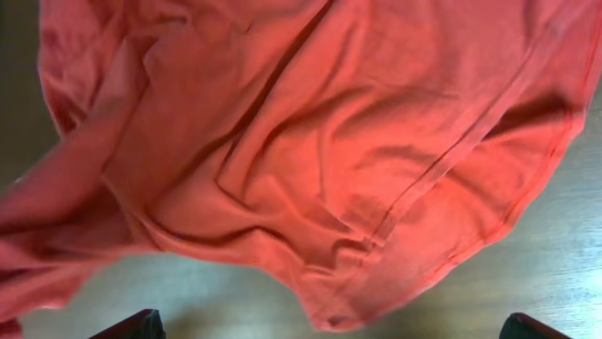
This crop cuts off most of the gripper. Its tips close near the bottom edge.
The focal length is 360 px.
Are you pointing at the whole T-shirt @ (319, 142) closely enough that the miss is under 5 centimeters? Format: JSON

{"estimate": true}

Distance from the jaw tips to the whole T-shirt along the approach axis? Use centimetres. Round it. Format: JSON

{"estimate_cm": 28}

